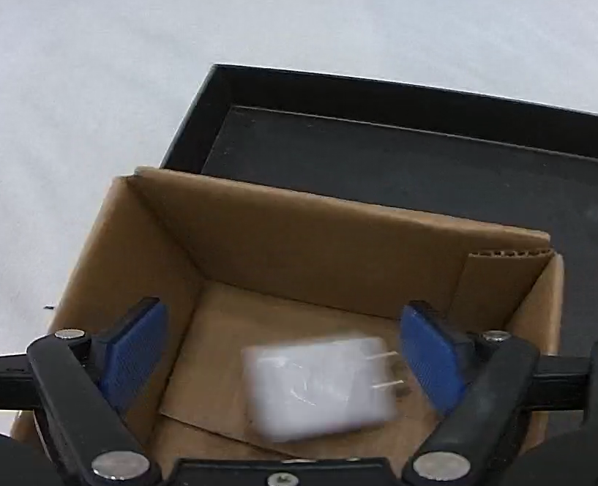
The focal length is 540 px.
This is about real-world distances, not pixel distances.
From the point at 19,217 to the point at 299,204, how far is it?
0.206 meters

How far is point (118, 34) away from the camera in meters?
0.339

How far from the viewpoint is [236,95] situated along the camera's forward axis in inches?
11.39

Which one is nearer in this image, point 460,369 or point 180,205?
point 460,369

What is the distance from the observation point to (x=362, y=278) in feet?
0.604

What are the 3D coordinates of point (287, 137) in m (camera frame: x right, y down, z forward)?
(-0.006, -0.055, 0.282)

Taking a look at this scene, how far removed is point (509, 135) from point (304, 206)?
0.152 meters

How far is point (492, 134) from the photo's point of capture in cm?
26.0

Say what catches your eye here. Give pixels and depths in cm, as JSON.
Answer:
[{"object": "open brown cardboard box", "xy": [340, 230], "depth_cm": 16.1}, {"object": "blurred white plug-in charger block", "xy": [310, 386], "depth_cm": 20.1}, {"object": "shallow black rectangular tray", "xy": [597, 208], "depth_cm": 24.0}]

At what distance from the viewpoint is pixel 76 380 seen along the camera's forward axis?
79 millimetres

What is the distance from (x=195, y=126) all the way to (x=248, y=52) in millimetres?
75

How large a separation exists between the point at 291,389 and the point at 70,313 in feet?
0.290

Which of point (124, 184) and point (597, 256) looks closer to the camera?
point (124, 184)

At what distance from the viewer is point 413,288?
181mm

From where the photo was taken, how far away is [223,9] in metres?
0.334

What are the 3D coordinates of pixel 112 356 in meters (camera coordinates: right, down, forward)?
(-0.036, 0.023, 0.100)

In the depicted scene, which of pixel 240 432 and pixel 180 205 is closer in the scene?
pixel 180 205

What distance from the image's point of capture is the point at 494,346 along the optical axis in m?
0.095
